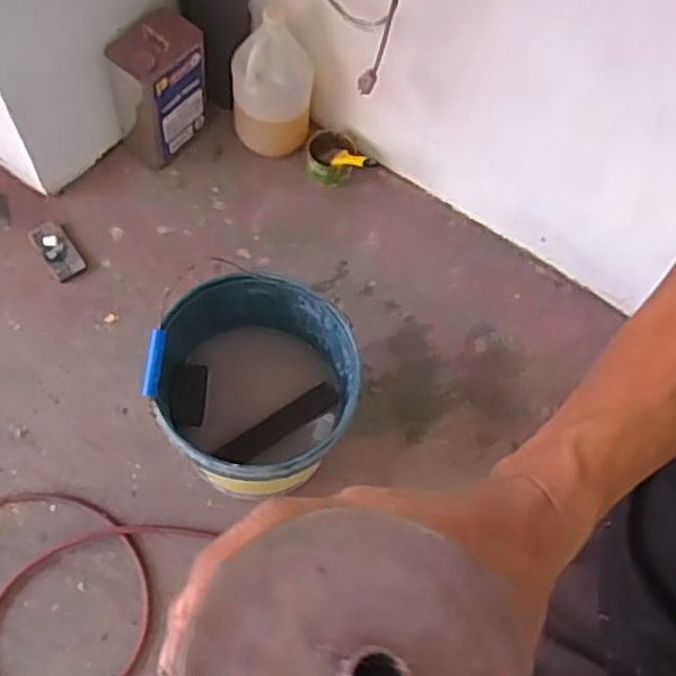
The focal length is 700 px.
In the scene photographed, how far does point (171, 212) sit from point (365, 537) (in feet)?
4.512

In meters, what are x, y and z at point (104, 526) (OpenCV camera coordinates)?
(-0.409, 0.335, 1.206)

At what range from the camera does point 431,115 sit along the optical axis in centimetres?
141.5

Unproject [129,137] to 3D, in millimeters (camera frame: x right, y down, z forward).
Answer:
(-444, -416, 1552)

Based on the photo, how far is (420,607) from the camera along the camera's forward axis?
8.07 inches

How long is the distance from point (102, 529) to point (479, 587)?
43.92 inches

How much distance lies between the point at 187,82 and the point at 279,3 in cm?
24.2

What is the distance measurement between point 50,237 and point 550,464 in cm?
135.4

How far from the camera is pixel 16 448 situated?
1.267 meters

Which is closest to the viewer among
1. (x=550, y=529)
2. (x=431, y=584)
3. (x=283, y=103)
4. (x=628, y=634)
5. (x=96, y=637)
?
(x=431, y=584)

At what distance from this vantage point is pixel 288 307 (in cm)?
114.1

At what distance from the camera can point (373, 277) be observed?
1.479 meters

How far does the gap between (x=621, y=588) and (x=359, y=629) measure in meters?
0.321

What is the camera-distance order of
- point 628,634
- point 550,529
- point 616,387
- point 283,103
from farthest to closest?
point 283,103 > point 628,634 > point 616,387 > point 550,529

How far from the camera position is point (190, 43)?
1.407 metres

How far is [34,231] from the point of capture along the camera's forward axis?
1.455 m

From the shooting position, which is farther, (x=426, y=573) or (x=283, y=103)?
(x=283, y=103)

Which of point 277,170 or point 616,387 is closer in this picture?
point 616,387

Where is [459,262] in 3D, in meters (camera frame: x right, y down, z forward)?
(0.259, -0.149, 1.515)

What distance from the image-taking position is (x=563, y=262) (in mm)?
1505

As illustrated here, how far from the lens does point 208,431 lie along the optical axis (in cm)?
114.3

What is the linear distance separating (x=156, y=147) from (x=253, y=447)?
71.4 cm

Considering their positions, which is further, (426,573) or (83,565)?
(83,565)
